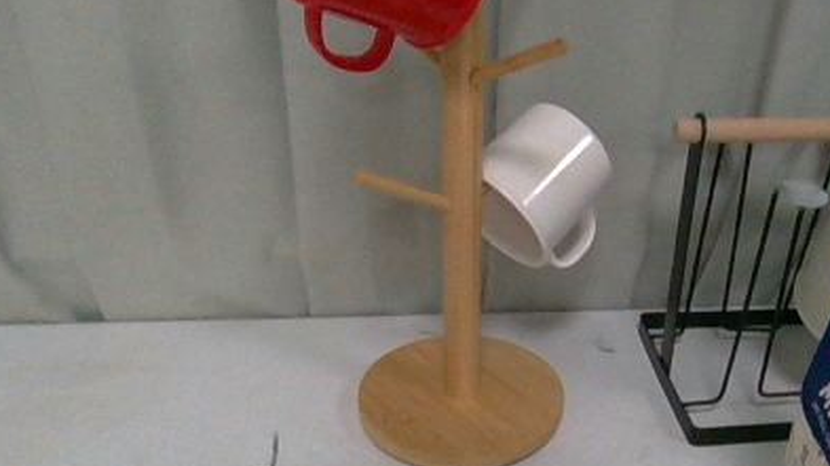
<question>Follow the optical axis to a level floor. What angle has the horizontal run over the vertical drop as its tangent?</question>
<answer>About 63 deg</answer>
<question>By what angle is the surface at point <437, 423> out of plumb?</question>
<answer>About 89 deg</answer>
